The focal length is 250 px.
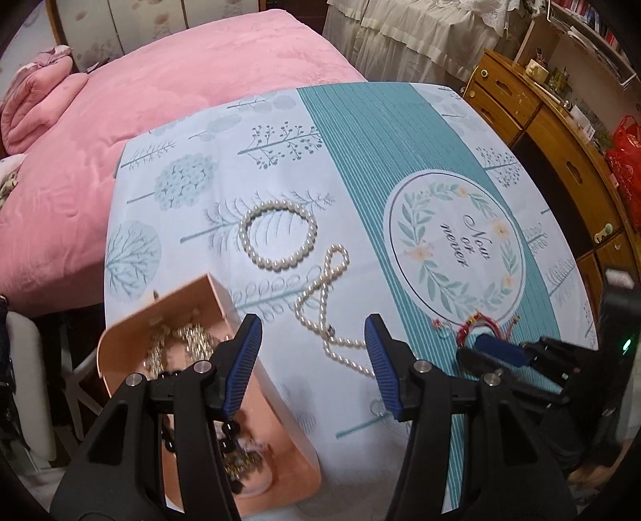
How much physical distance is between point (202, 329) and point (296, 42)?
1044 millimetres

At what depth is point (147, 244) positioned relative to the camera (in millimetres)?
222

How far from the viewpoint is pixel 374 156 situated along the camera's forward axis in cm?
28.2

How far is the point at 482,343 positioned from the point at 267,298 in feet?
0.653

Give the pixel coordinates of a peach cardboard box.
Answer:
(260, 434)

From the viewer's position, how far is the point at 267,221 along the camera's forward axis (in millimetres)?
237

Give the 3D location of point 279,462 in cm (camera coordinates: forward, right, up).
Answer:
(14.6, -2.9, -17.3)

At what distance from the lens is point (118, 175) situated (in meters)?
0.263

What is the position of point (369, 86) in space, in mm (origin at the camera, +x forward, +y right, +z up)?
(359, 97, 295)

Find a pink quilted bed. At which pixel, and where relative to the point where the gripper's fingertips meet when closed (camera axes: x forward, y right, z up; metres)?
[160, 80], offset (0.489, -0.576, 0.678)

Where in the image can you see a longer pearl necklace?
(321, 308)

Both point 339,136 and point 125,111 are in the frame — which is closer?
point 339,136

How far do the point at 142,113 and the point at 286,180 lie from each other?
656 millimetres

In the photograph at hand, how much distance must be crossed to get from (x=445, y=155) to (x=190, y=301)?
0.355 meters

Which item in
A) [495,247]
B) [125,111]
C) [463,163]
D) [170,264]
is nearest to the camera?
[170,264]

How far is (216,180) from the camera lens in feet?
0.843

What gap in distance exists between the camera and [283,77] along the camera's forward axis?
0.571 meters

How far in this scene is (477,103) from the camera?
2.420 ft

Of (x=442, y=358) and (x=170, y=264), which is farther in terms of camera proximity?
(x=170, y=264)

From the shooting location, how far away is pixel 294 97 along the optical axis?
0.331 meters
